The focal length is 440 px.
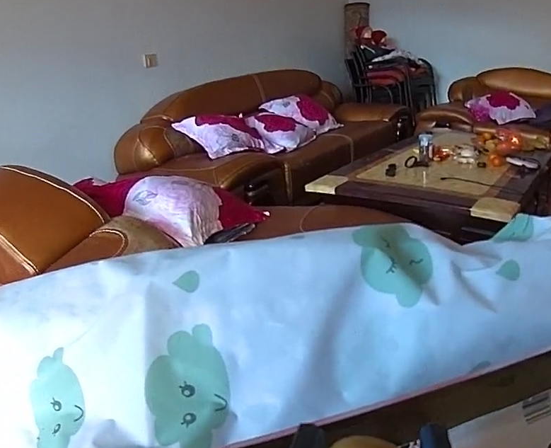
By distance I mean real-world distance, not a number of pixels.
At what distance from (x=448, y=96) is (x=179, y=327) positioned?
3958 mm

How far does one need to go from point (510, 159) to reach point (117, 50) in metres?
2.27

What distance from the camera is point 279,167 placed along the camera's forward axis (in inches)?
87.98

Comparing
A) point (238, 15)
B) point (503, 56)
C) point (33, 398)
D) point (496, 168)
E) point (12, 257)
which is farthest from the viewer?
point (503, 56)

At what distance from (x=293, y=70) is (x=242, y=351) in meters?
3.51

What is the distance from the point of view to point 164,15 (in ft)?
8.64

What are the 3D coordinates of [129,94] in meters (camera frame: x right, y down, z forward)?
(-0.933, -0.842, 2.552)

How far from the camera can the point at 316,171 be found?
2440 millimetres

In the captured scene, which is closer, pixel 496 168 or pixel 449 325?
pixel 449 325

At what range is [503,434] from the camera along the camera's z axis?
15.5 cm

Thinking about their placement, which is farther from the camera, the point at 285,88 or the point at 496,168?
the point at 285,88

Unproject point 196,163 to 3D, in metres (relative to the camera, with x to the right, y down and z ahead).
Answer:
(-0.410, -0.321, 2.197)

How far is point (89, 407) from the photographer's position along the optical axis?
210 millimetres

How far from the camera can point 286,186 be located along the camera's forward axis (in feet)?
7.41

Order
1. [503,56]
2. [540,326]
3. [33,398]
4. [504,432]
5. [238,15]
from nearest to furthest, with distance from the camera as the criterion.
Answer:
1. [504,432]
2. [540,326]
3. [33,398]
4. [238,15]
5. [503,56]

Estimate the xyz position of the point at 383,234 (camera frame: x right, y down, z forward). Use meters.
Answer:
(0.059, 0.005, 0.234)

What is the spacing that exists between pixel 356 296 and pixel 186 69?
2963mm

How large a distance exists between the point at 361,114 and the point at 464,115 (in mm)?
799

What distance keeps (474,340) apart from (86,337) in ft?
0.68

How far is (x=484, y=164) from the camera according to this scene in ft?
5.47

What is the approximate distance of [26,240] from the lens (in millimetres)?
961

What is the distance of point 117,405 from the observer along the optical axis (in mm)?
203

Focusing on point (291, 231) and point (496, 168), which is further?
point (496, 168)
